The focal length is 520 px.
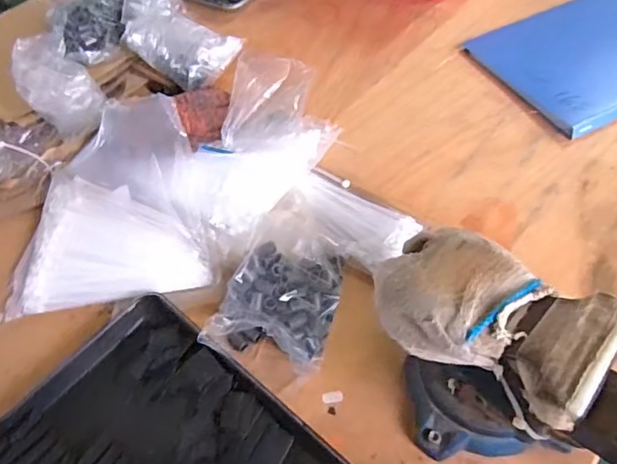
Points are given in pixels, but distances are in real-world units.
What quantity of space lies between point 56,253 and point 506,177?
551 mm

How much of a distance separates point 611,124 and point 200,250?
547mm

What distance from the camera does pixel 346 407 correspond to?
0.516 m

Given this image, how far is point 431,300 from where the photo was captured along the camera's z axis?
411 millimetres

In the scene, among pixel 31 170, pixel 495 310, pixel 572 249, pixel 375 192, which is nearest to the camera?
pixel 495 310

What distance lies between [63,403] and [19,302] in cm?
14.6

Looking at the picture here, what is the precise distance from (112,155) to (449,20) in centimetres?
57.2

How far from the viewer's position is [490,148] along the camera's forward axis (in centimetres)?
65.8

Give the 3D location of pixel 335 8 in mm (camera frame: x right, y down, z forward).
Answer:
(48, -393, 883)

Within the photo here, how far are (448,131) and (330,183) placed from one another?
0.172 meters

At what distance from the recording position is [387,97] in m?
0.733

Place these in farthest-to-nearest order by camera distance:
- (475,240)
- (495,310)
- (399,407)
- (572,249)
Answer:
1. (572,249)
2. (399,407)
3. (475,240)
4. (495,310)

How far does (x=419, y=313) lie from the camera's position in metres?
0.414

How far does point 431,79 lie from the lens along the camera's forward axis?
74.6 centimetres

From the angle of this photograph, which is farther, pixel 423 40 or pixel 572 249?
pixel 423 40

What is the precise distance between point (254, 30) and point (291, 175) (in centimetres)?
34.6

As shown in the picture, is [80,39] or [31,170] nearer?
[31,170]

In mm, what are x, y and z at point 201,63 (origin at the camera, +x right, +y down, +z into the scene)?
(-158, -250, 750)

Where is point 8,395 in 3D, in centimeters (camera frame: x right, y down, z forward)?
(-31.2, 16.8, 55.9)

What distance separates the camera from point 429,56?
77.9cm

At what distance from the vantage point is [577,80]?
708 mm

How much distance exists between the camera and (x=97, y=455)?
50.4 centimetres

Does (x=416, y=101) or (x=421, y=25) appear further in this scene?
(x=421, y=25)
